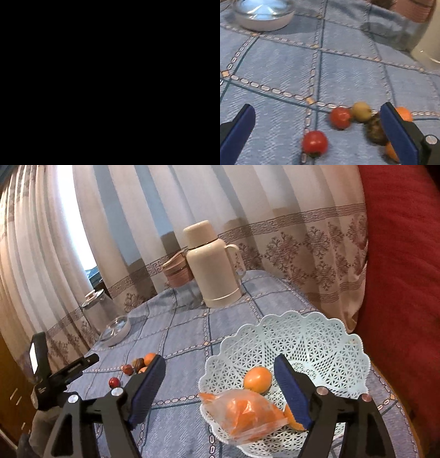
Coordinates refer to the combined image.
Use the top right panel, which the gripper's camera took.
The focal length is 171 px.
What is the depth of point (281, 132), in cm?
18.4
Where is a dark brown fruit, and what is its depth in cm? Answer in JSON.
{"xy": [374, 131], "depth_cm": 19.1}
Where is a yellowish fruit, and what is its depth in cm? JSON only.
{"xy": [362, 110], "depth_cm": 21.0}
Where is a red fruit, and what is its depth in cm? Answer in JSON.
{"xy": [315, 141], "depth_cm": 16.1}
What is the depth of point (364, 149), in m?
0.184
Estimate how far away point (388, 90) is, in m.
0.272
